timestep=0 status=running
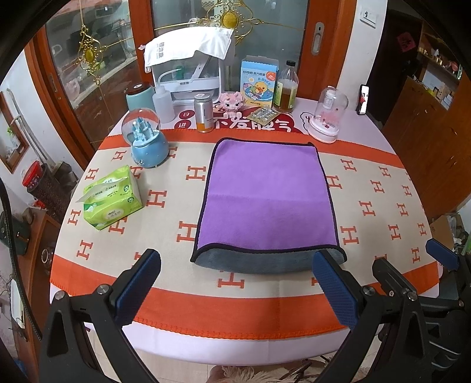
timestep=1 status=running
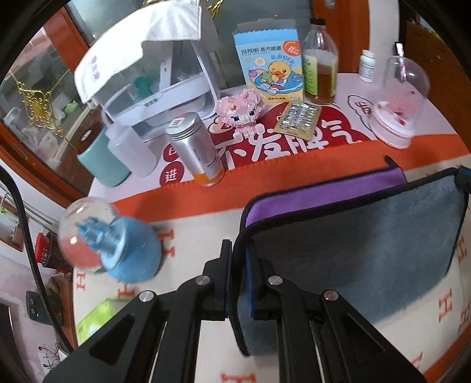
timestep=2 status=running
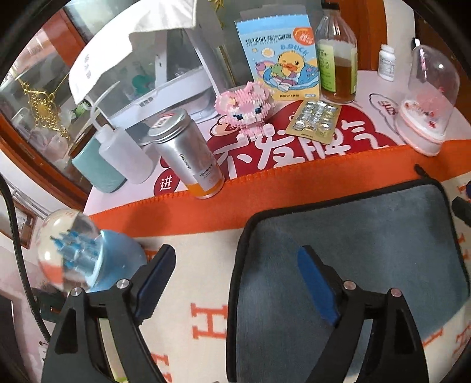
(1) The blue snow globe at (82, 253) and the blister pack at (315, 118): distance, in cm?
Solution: The blister pack at (315, 118) lies at a distance from the blue snow globe at (82, 253) of about 37.1 cm.
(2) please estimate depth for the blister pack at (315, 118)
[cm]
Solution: The camera is separated from the blister pack at (315, 118) by 25.2 cm.
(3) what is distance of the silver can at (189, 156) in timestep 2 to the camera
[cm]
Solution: The camera's distance to the silver can at (189, 156) in timestep 2 comes out to 18.6 cm.
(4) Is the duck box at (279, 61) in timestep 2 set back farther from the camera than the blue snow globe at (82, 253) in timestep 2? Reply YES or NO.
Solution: YES
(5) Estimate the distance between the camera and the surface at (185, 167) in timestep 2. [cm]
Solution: The range from the camera to the surface at (185, 167) in timestep 2 is 19.6 cm.
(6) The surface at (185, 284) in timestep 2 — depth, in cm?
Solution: The surface at (185, 284) in timestep 2 lies at roughly 19.2 cm from the camera.
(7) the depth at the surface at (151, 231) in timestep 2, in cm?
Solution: From where the picture was taken, the surface at (151, 231) in timestep 2 is about 24.6 cm away.
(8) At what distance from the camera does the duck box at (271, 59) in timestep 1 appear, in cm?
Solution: The range from the camera to the duck box at (271, 59) in timestep 1 is 26.4 cm.
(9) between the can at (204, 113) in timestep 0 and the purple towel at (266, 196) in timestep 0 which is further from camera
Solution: In terms of distance to the camera, between the can at (204, 113) in timestep 0 and the purple towel at (266, 196) in timestep 0 the larger belongs to the can.
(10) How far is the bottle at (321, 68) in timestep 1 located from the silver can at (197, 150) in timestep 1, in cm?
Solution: As the crow flies, the bottle at (321, 68) in timestep 1 to the silver can at (197, 150) in timestep 1 is 28.2 cm.
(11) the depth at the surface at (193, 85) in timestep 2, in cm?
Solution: From where the picture was taken, the surface at (193, 85) in timestep 2 is about 26.0 cm away.
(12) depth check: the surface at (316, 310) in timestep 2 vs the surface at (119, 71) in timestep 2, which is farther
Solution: Between the surface at (316, 310) in timestep 2 and the surface at (119, 71) in timestep 2, the one lying at greater depth is the surface at (119, 71) in timestep 2.
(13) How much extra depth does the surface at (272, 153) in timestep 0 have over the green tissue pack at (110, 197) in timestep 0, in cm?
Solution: Relative to the camera, the surface at (272, 153) in timestep 0 is deeper than the green tissue pack at (110, 197) in timestep 0 by 14.5 cm.
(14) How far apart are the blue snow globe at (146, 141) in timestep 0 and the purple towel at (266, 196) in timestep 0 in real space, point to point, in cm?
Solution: As the crow flies, the blue snow globe at (146, 141) in timestep 0 to the purple towel at (266, 196) in timestep 0 is 30.7 cm.
